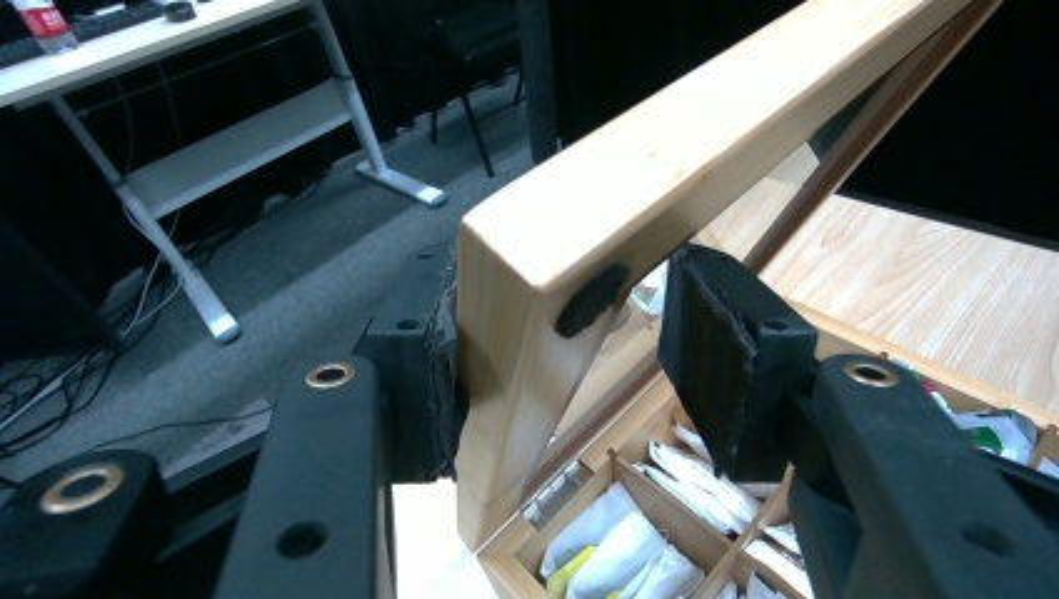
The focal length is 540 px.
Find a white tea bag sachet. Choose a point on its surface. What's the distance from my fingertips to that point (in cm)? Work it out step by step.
Where the fingertips would meet: pixel (577, 309), depth ≈ 11.2 cm
White tea bag sachet: pixel (613, 505), depth ≈ 26.8 cm
Forward = object depth - fingertip depth = 26.8 - 11.2 = 15.6 cm
Right of the fingertips ≈ 3.2 cm
Down from the fingertips ≈ 10.0 cm
Distance = sqrt(forward^2 + right^2 + down^2) = sqrt(15.6^2 + 3.2^2 + 10.0^2) = 18.8 cm
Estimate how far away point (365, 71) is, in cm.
208.8
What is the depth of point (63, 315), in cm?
130.5
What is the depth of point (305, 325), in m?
1.533
